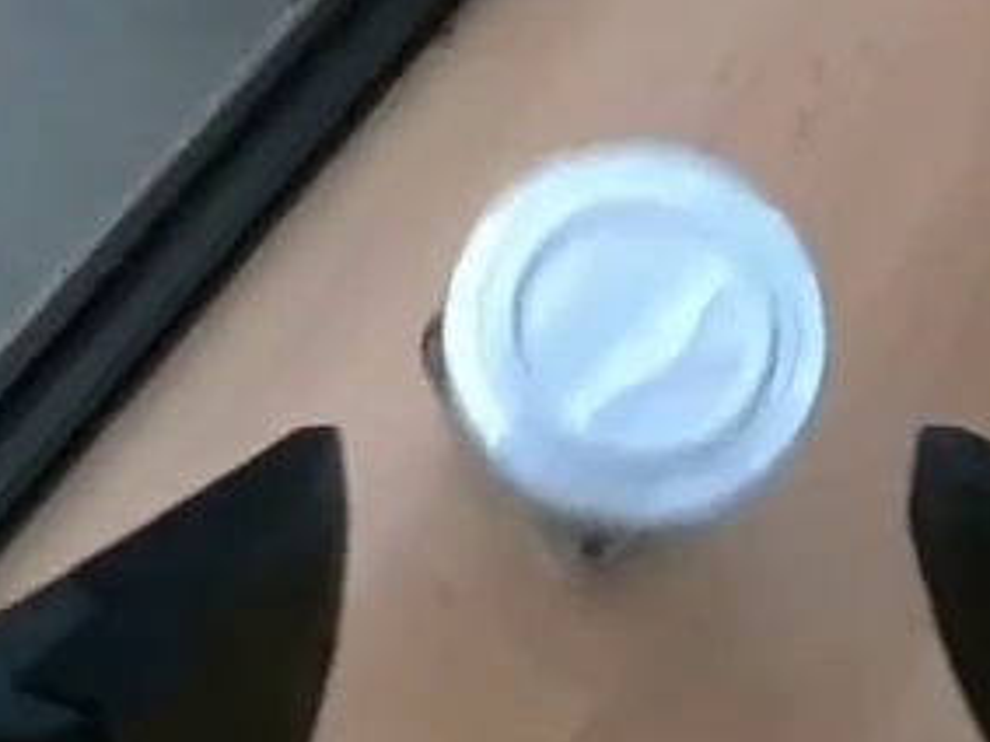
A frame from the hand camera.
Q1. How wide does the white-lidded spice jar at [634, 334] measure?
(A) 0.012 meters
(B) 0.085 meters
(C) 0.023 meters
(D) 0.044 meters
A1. D

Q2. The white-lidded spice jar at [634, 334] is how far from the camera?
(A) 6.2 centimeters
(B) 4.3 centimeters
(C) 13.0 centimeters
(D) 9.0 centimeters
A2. C

